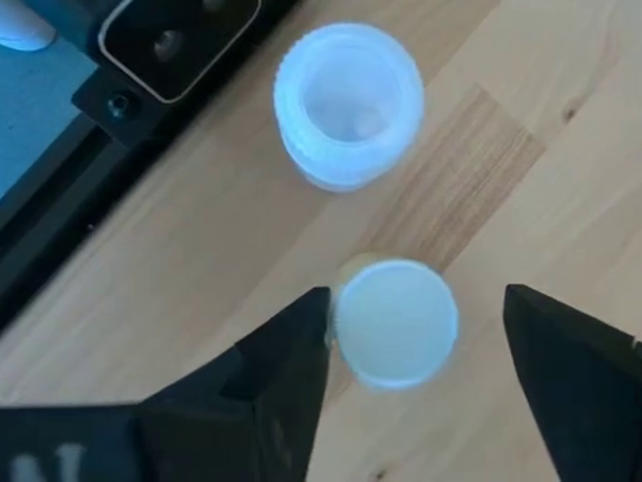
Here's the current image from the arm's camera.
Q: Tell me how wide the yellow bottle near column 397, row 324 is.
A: I'd say 2.5 cm.
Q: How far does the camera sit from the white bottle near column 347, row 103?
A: About 8.9 cm from the camera.
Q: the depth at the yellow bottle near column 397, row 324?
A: It's about 9.1 cm away.
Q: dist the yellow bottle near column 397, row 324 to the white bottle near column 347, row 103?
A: Close to 4.5 cm.
